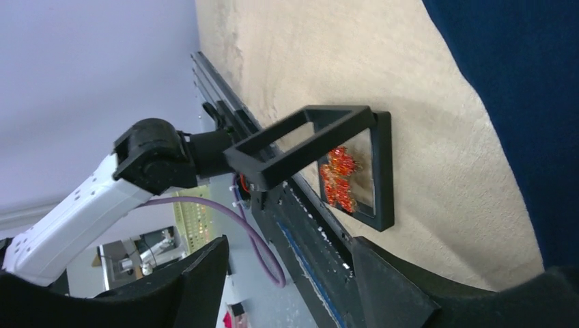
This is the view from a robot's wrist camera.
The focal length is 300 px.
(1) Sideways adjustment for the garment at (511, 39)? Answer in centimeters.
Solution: Something like 7.4 cm to the right.
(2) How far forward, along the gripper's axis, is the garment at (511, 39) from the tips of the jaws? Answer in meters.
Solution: Looks like 0.015 m.
